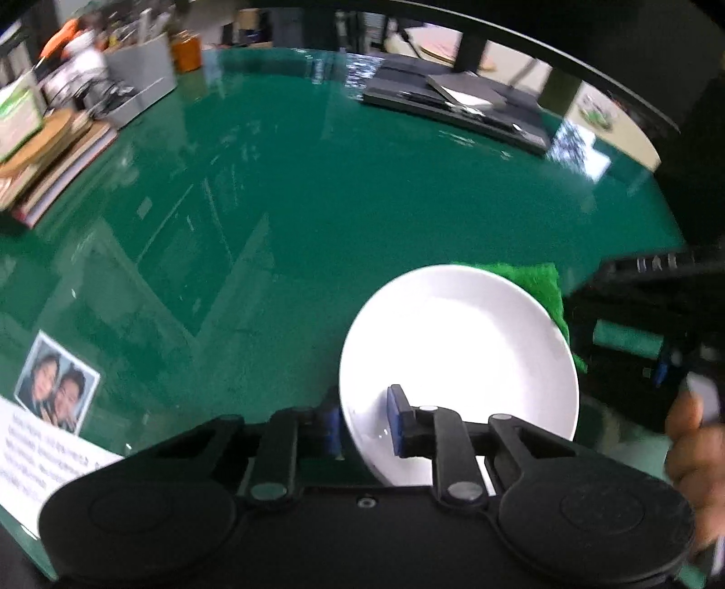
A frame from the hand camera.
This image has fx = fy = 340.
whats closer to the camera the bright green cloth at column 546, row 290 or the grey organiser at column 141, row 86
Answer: the bright green cloth
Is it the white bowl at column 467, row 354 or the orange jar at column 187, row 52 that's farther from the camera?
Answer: the orange jar
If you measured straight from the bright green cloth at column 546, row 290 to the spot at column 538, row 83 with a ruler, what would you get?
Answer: 71.3 centimetres
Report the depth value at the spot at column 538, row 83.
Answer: 55.6 centimetres
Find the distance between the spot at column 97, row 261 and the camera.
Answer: 19.5 centimetres
